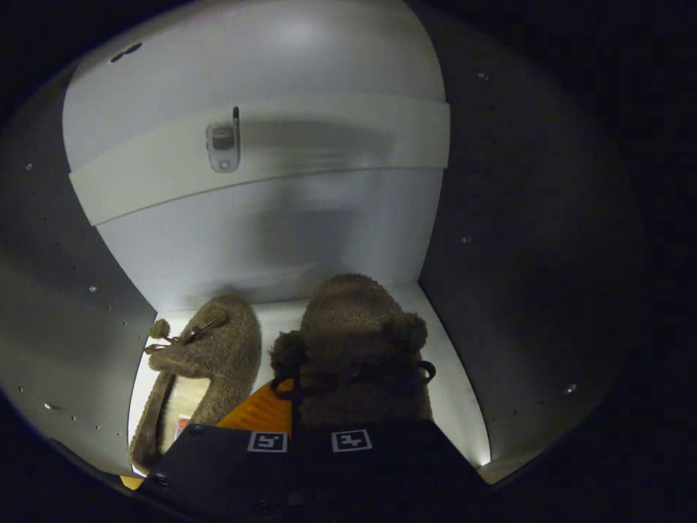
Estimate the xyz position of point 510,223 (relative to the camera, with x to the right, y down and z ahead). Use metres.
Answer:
(0.107, -0.029, 0.127)

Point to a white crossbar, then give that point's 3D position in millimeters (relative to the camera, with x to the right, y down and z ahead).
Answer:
(305, 152), at (-28, -90, 154)

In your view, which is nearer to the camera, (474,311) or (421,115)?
(421,115)

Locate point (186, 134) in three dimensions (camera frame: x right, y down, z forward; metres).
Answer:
(-0.109, -0.108, 0.117)

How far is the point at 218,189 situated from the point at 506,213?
20.7cm

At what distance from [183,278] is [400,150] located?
253 millimetres

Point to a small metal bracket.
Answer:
(223, 145)

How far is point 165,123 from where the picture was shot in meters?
0.104

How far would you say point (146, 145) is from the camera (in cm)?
10.9

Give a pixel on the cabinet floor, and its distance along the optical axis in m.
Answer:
(457, 392), 0.171 m

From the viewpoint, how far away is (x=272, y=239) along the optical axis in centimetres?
20.2

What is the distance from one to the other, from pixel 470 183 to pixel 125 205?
0.944ft

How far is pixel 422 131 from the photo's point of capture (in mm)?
154

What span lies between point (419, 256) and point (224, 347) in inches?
8.55

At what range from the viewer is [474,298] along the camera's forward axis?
0.586 ft

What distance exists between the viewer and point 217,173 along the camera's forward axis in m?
0.147

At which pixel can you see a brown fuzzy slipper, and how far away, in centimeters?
(207,363), 14.1 centimeters

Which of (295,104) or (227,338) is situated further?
(227,338)

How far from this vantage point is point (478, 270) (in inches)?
6.73

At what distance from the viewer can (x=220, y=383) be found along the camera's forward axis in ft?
0.438

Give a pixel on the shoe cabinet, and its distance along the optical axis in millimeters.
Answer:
(290, 240), 207 millimeters

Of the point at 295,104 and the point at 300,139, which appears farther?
the point at 300,139
